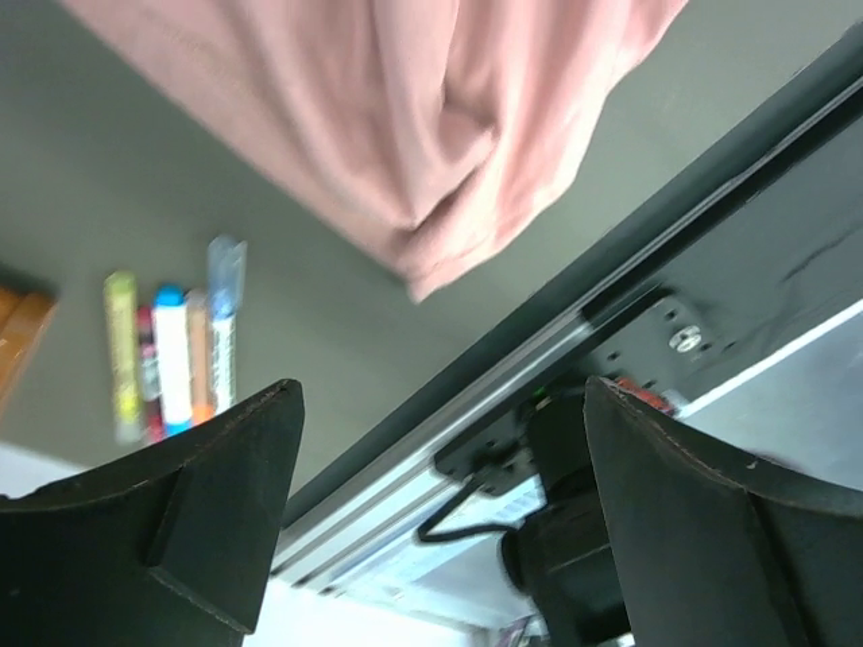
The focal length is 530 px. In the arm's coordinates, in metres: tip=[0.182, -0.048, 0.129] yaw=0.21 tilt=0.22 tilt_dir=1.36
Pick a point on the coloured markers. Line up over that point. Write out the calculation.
Coloured markers: at (169, 357)
Going straight down, the gripper lands at: (422, 223)
Gap right in the picture ≈ -0.134 m
Gap up in the picture ≈ -0.074 m
Picture right, in the arm's axes = (cos(yaw), sin(yaw)) = (cos(0.21), sin(0.21)) = (0.978, 0.208)
Picture up, in the arm's axes = (-sin(yaw), cos(yaw)) = (-0.208, 0.978)
Move = gap right · picture right + gap up · picture up = -0.134 · (0.978, 0.208) + (-0.074) · (-0.208, 0.978) = (-0.116, -0.100) m
New position = tip + move = (0.182, -0.048) + (-0.116, -0.100) = (0.066, -0.148) m
Length of the move = √((-0.116)² + (-0.100)²) = 0.153 m
Lined up to begin with (within 0.02 m)? 0.153 ≥ 0.02, so no
